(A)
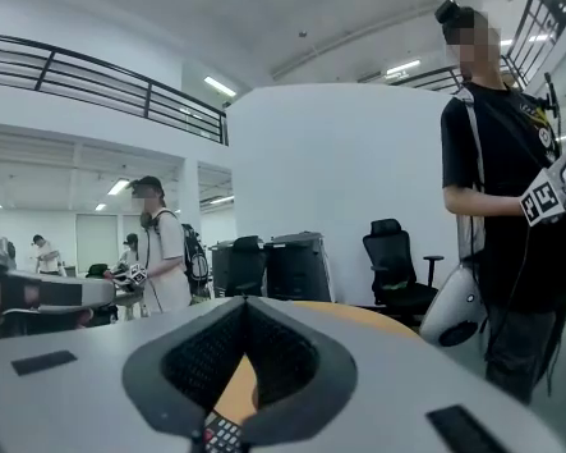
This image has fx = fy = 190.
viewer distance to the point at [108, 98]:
1.49 m.
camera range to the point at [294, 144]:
2.57 m.
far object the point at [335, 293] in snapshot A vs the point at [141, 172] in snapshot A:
The point at [141, 172] in snapshot A.
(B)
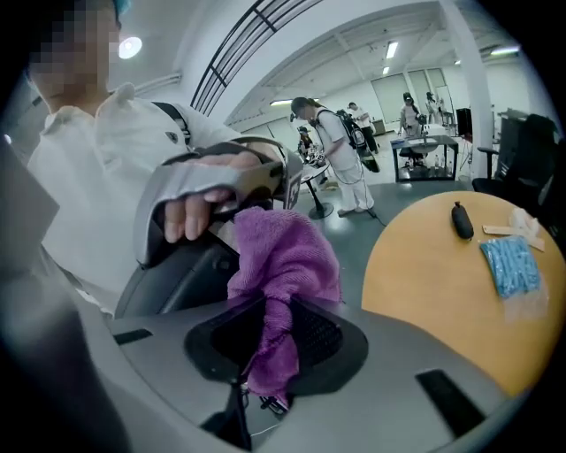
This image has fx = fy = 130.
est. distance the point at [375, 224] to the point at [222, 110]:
3.65 m.
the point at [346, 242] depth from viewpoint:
1.49 m.
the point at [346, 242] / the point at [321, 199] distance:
1.26 m.
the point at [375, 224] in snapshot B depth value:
1.44 m.
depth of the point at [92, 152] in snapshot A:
1.89 m.
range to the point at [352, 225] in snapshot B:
1.63 m.
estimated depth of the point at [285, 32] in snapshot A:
3.64 m.
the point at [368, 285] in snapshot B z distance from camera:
0.38 m.
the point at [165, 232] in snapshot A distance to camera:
1.02 m.
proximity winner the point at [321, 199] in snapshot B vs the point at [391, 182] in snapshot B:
The point at [391, 182] in snapshot B.
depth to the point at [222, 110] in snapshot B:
2.25 m.
